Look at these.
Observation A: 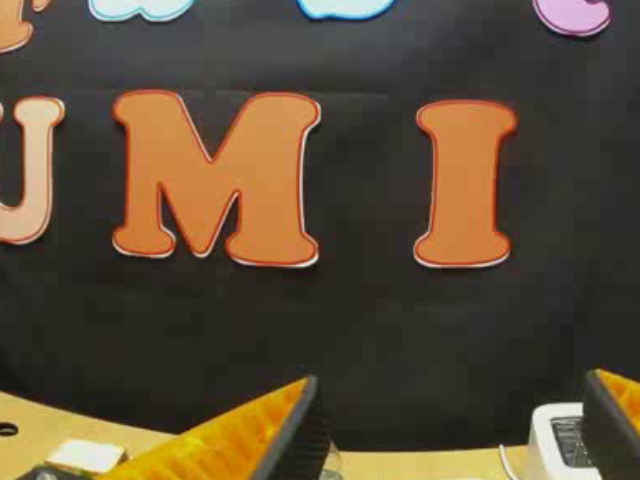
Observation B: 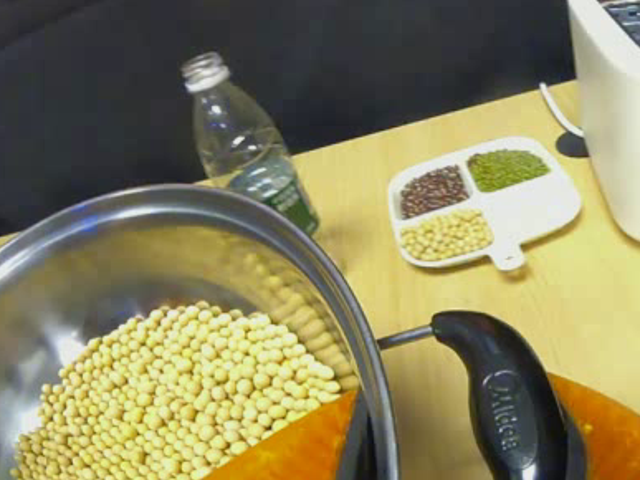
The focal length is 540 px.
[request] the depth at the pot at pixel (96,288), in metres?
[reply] 0.245
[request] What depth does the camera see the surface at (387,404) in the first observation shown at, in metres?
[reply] 0.886
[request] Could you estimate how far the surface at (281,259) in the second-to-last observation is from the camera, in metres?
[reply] 0.855
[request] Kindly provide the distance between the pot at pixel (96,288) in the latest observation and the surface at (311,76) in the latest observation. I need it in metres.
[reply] 0.500
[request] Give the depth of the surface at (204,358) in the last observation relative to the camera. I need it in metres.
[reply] 0.221
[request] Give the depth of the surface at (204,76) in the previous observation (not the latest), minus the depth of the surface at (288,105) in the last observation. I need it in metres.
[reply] 0.150
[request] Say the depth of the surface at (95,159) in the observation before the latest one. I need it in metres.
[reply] 0.872
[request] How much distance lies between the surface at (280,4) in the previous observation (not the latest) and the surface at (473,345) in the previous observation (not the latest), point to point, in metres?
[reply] 0.732
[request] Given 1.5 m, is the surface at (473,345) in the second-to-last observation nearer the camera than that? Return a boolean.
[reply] True
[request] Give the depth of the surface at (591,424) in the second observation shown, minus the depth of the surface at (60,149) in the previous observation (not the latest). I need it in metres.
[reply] -0.775
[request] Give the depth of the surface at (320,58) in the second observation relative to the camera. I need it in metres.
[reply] 0.641
